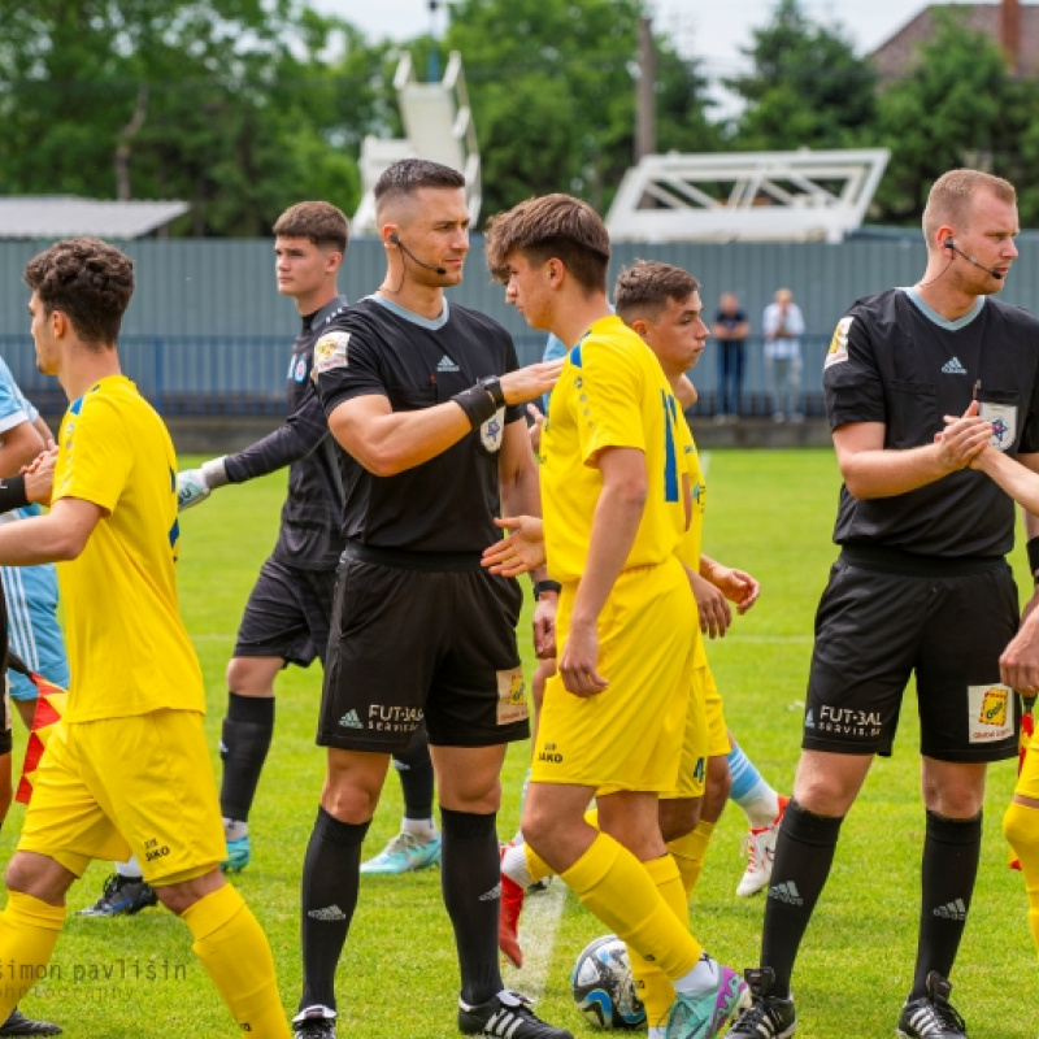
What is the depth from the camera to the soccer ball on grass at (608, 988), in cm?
1050.8
